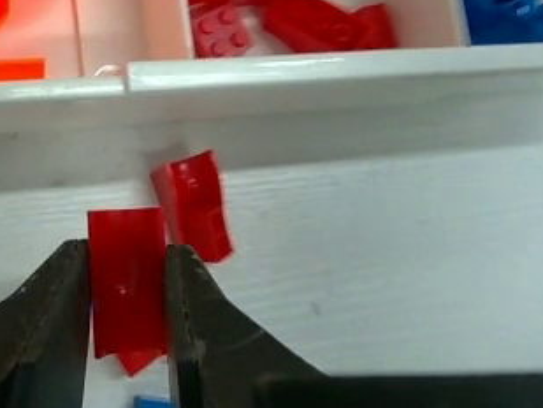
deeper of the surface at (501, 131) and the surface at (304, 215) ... surface at (501, 131)
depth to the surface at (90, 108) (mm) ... 169
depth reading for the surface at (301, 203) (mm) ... 233
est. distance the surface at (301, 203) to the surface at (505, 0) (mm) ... 99
